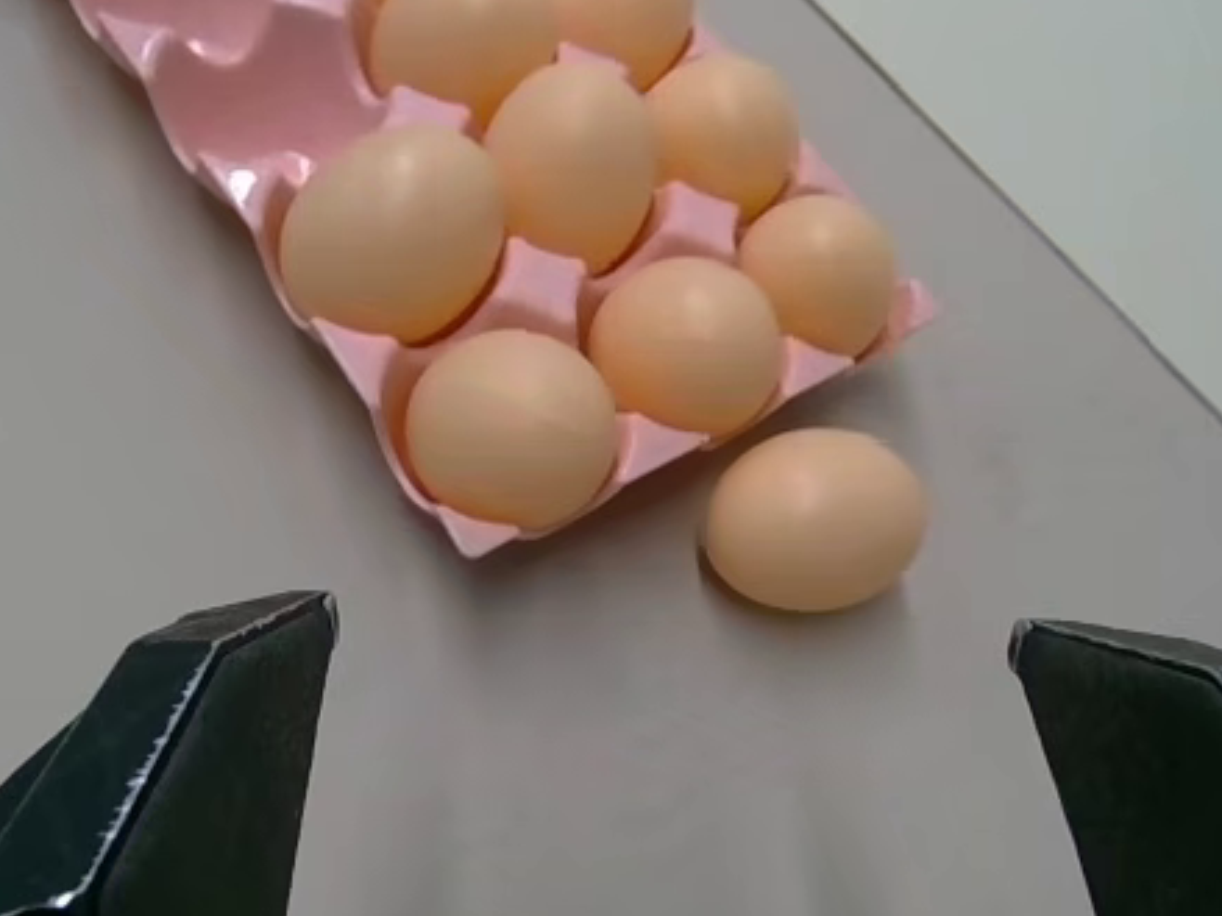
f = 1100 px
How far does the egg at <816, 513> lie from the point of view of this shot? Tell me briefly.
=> The egg at <816, 513> has a depth from the camera of 21.2 cm.
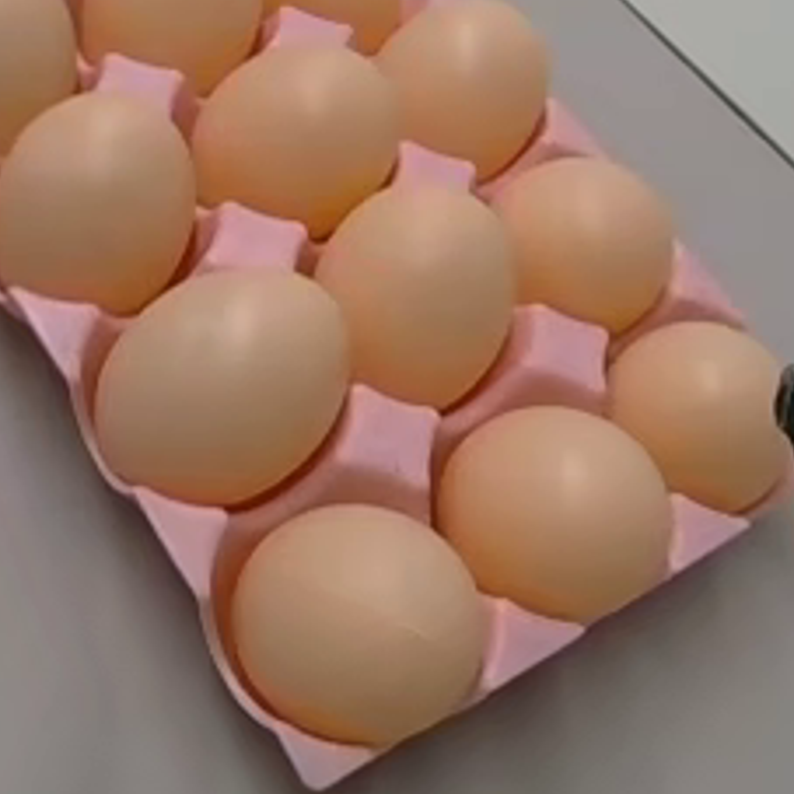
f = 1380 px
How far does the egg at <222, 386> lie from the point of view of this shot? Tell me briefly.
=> The egg at <222, 386> has a depth from the camera of 23.3 cm.
